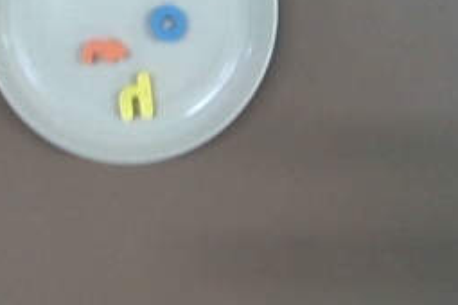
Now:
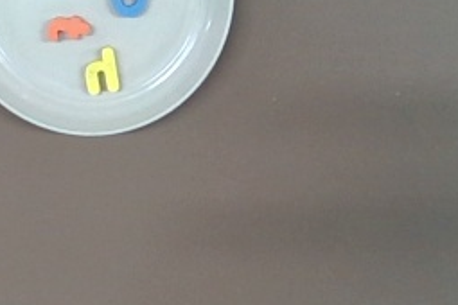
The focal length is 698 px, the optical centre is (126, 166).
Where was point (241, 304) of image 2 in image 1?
out of view
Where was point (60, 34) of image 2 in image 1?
[95, 57]
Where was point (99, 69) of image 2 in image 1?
[134, 94]
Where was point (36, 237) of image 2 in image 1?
[60, 265]
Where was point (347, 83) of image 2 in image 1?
[388, 117]
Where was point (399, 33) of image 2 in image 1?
[445, 68]
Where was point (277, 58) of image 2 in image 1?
[317, 89]
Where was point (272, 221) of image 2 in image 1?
[304, 257]
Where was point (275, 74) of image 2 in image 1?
[315, 106]
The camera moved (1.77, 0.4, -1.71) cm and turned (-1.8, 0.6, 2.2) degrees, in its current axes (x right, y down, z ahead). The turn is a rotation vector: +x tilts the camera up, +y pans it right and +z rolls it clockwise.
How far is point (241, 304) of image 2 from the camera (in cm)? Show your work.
In image 1: out of view, so can't triangulate
Estimated depth: about 58.0 cm
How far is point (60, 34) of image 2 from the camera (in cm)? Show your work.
In image 1: (95, 57)
Lens distortion: small
Corrected for the turn = (95, 57) rotated by (1.8, -0.6, -2.2) degrees = (83, 36)
Shift in x = 83 - 60 = 23 px
Pixels from centre = 83 - 126 = -43 px
Depth = (focal length * move right - pixels from centre * move ahead) / shift = (698 * 1.77 - (-43) * (-1.71)) / 23 = (1235.46 - 73.53) / 23 = 1161.93 / 23 = 50.5 cm
